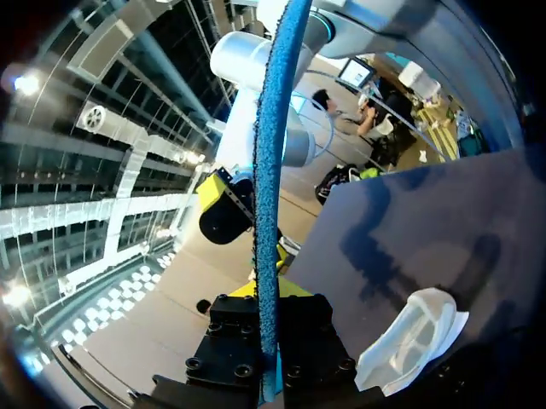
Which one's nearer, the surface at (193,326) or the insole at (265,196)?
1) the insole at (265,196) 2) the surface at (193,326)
1

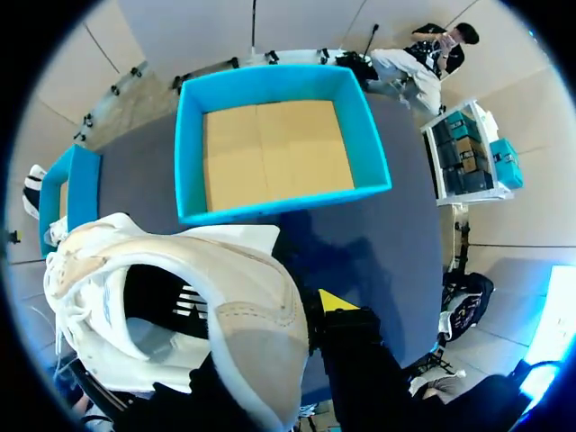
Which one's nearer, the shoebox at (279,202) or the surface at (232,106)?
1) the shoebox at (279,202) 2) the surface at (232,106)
1

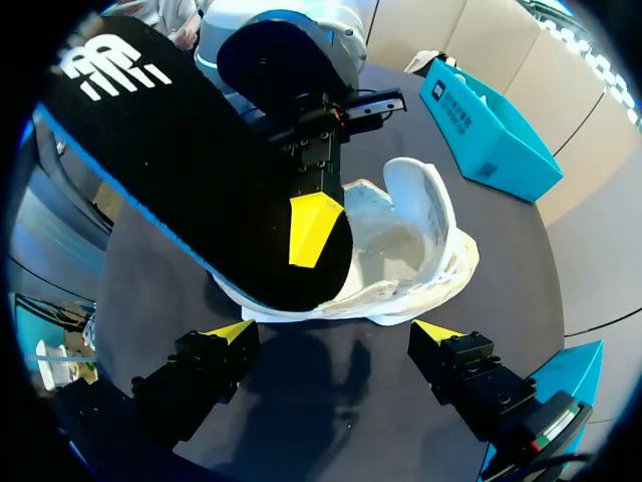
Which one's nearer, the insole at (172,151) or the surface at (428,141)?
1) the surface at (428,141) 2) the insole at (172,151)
2

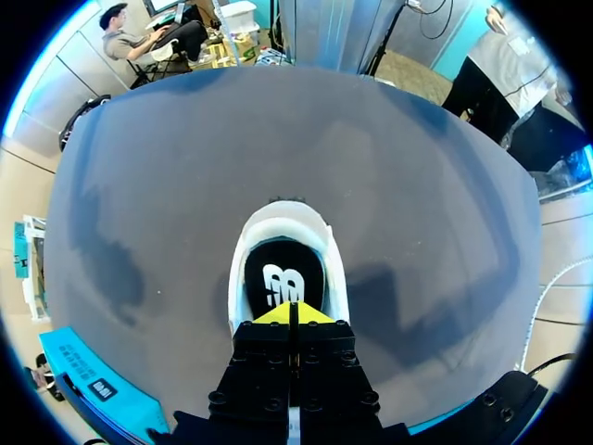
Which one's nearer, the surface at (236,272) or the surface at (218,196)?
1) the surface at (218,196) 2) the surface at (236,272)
2

